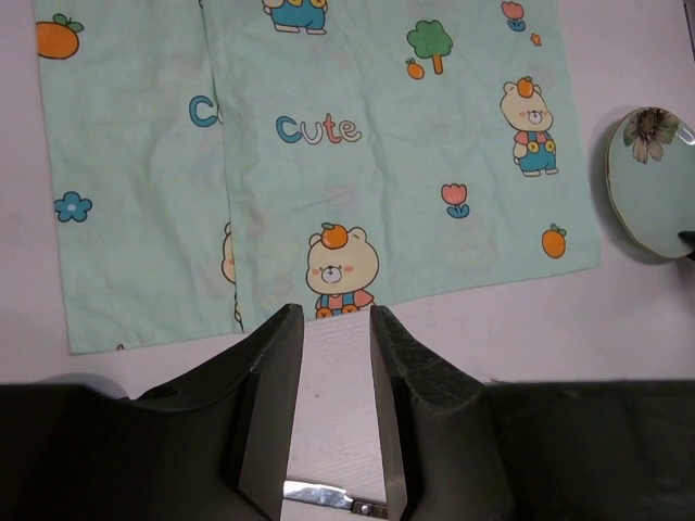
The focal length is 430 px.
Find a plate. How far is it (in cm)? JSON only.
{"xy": [649, 173], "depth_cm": 55.8}
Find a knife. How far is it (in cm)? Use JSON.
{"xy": [307, 493], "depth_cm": 37.0}
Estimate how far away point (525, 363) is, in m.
0.46
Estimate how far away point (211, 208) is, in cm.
36.5
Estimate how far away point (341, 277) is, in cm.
40.0
